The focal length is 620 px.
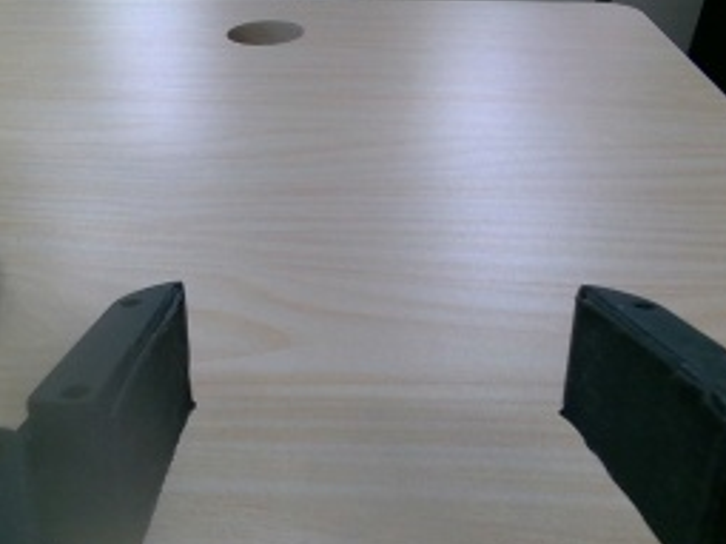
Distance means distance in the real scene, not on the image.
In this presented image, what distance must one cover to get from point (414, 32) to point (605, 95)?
0.13 metres

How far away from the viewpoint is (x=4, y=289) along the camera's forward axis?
193 millimetres

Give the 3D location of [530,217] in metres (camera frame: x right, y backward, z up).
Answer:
(0.061, -0.232, 0.020)

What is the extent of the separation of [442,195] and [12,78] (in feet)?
0.84

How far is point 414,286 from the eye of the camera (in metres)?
0.20

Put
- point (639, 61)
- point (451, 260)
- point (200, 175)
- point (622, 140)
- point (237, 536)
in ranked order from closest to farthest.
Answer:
1. point (237, 536)
2. point (451, 260)
3. point (200, 175)
4. point (622, 140)
5. point (639, 61)

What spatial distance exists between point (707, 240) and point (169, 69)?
0.28 meters

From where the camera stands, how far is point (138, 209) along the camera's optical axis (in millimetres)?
232

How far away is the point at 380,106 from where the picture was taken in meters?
0.31

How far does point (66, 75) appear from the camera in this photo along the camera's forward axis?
1.105 feet

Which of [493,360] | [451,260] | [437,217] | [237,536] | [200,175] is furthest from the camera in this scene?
[200,175]

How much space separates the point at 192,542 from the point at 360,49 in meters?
0.31

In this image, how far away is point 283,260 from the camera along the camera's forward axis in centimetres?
20.9

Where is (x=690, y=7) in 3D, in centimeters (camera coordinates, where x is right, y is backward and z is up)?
(70.4, -139.0, 57.2)

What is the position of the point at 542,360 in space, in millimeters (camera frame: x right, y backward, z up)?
(49, -173, -24)

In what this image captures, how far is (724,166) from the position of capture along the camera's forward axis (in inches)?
10.46

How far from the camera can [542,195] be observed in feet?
0.81

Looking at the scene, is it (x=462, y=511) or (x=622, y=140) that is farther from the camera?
(x=622, y=140)

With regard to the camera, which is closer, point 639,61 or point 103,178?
point 103,178

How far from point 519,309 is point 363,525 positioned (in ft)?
0.28

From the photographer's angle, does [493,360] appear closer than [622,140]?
Yes

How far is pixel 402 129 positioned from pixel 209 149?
0.09 meters

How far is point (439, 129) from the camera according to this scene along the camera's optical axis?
0.29m
